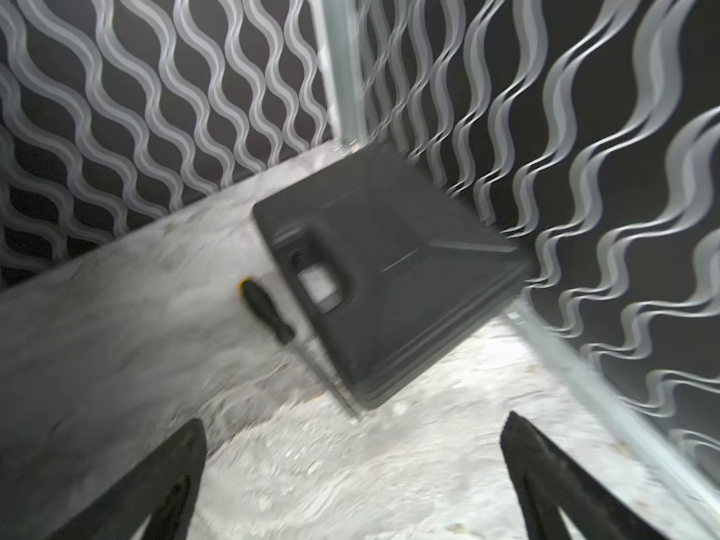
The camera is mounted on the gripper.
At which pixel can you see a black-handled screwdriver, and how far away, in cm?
(265, 307), 31.7 cm
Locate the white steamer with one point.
This image doesn't seem to have a white steamer in it.
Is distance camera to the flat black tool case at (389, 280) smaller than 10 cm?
no
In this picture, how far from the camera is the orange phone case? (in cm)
This photo doesn't show any orange phone case.
